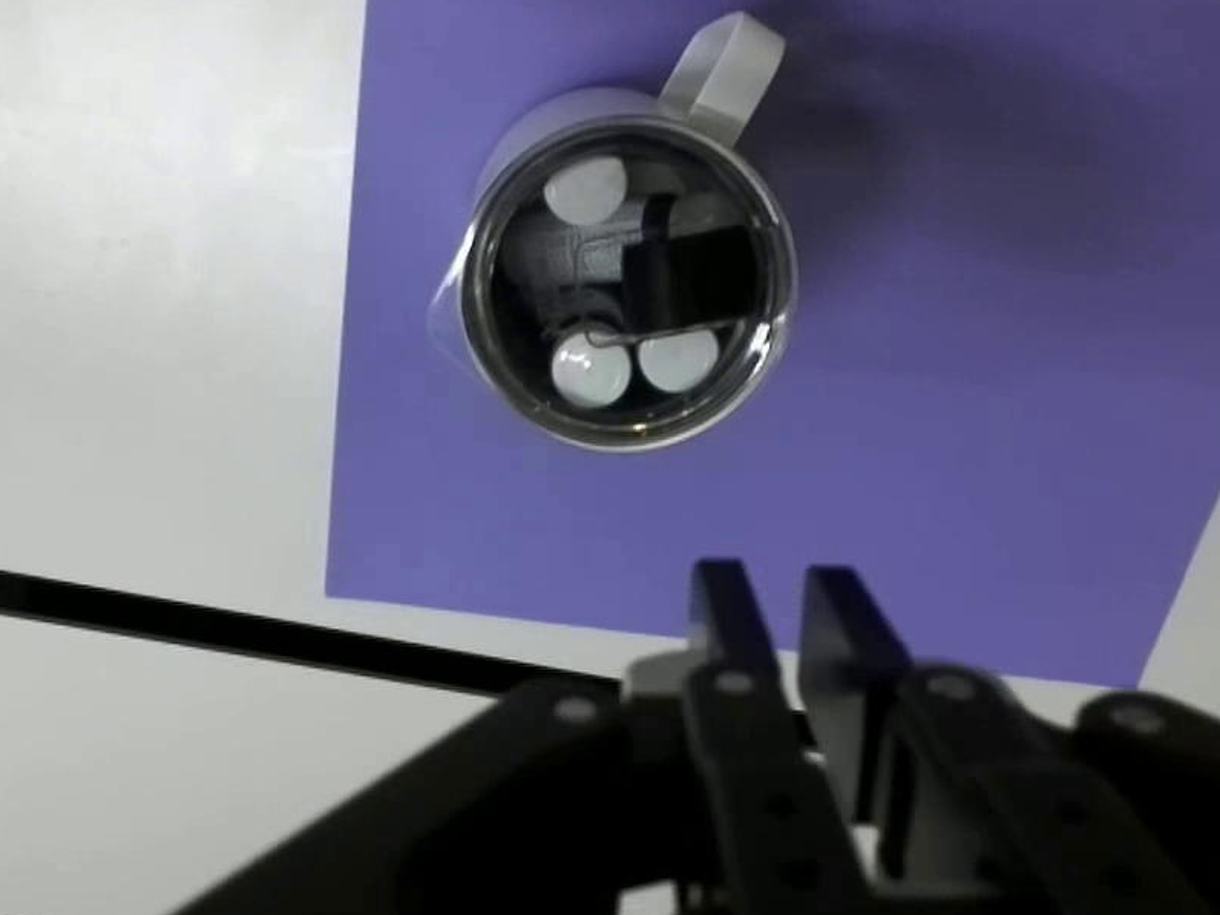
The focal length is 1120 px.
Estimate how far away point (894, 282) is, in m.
0.38
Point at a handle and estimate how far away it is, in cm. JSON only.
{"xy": [727, 75], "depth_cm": 27.8}
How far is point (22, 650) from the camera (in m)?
0.43
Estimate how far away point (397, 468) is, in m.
0.41
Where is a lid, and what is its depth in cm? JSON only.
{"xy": [573, 272], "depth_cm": 29.3}
